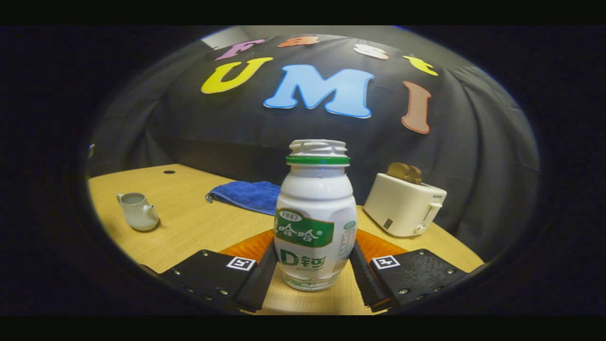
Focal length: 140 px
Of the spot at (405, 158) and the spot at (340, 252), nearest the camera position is the spot at (340, 252).
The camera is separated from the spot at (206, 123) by 476mm.
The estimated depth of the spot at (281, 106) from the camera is 434mm.
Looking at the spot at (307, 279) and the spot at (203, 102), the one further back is the spot at (203, 102).
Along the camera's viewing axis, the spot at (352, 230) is 96mm out.
